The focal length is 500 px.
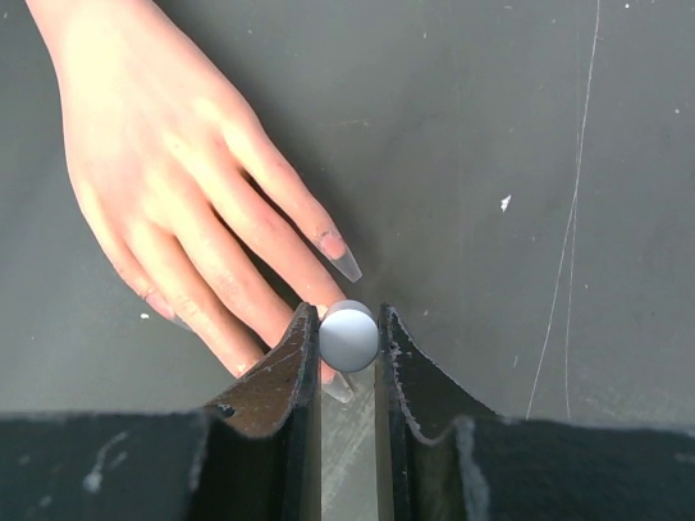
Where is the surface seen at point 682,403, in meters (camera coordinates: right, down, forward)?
(0.115, 0.049, 0.167)

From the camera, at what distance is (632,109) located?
181 mm

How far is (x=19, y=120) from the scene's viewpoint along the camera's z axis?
0.835 feet

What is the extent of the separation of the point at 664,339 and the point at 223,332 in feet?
0.521

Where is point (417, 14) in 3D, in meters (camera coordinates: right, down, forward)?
(0.030, -0.104, 0.207)

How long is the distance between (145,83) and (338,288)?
0.345 feet

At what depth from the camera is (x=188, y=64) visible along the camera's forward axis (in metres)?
0.189

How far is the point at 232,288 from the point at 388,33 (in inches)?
4.89

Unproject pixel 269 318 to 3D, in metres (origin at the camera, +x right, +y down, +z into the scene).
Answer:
(-0.028, 0.021, 0.184)

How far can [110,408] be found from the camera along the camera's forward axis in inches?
8.80

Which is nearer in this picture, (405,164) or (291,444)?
(291,444)

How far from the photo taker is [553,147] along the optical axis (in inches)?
7.36

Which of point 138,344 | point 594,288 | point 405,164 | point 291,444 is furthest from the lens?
point 138,344

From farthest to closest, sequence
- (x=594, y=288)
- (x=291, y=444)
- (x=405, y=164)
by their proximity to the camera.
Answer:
(x=405, y=164) > (x=594, y=288) > (x=291, y=444)

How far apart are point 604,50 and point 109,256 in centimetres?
21.5

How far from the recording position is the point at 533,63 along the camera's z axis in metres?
0.192

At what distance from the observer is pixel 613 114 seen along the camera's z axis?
0.599 ft

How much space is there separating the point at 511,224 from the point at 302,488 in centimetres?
14.2

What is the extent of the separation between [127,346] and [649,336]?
0.210 metres

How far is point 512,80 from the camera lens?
0.636 feet

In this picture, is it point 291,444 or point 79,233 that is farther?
point 79,233

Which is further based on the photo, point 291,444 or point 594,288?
point 594,288

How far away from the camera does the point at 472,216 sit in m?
0.192
